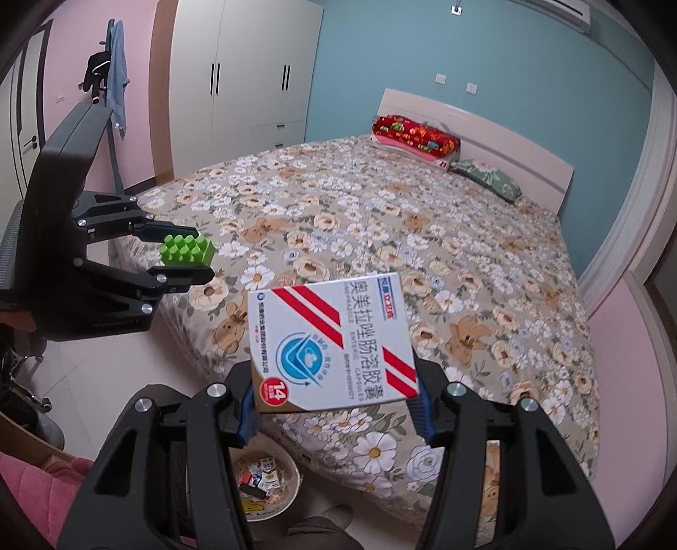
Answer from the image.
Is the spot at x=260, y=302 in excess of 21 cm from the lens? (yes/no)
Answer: No
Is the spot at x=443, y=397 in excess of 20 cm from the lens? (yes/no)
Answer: No
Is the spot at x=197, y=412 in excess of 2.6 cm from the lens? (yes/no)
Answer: Yes
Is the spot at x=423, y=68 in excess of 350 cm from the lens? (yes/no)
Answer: No
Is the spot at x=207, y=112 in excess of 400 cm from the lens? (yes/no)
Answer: No
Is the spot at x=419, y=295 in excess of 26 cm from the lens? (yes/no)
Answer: Yes
